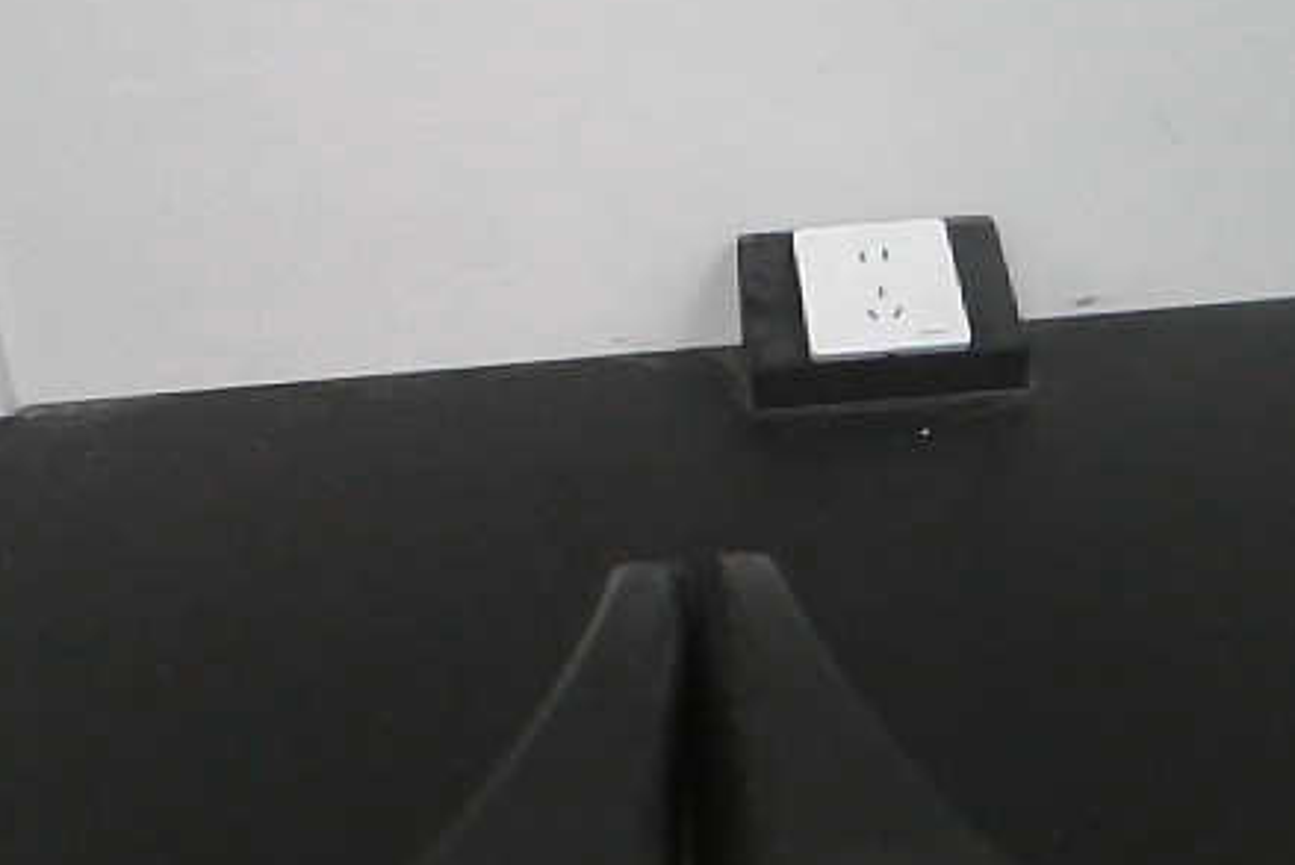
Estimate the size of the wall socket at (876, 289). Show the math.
Real size ≈ 8.5 cm
Opposite edges: (803, 296), (959, 282)
Apparent size = √((959 − 803)² + (296 − 282)²) = 157 px
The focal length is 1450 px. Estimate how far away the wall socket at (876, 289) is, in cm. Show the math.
Distance from the camera = focal length × real size / apparent size = 1450 × 8.5 / 157 = 78.5 cm
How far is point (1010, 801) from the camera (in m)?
0.479
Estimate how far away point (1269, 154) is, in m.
0.824
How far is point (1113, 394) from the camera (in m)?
0.751
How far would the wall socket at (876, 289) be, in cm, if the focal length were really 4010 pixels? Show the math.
Distance from the camera = focal length × real size / apparent size = 4010 × 8.5 / 157 = 217.1 cm
